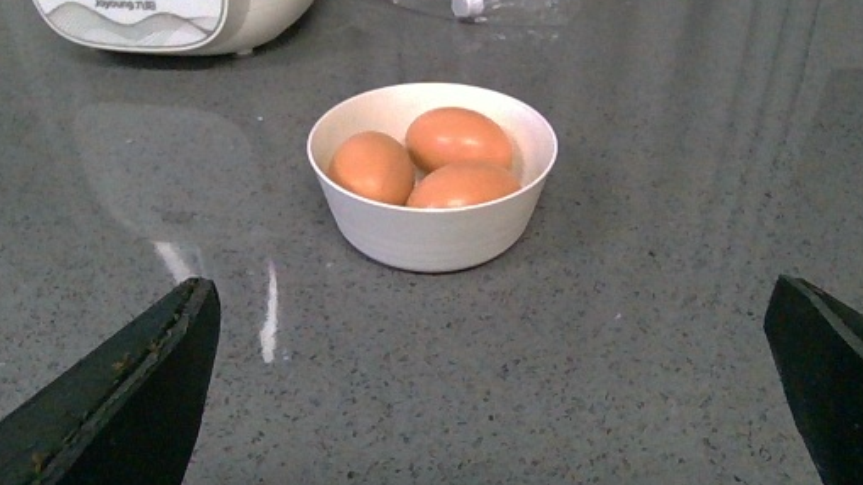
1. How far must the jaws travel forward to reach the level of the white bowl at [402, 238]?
About 15.9 cm, forward only.
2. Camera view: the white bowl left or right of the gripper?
That's left.
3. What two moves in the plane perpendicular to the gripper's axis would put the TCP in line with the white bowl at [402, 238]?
Go 1.8 cm to the left and 11.3 cm down.
